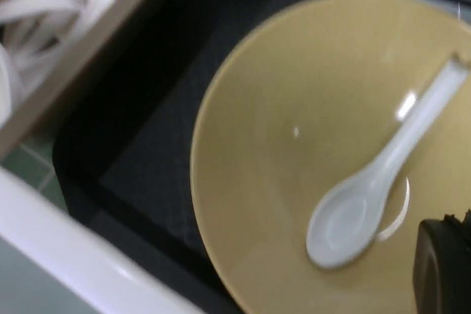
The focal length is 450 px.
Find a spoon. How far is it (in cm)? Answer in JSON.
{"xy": [353, 209], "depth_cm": 33.0}
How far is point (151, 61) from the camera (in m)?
0.374
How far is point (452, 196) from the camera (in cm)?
32.3
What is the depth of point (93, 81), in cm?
35.1
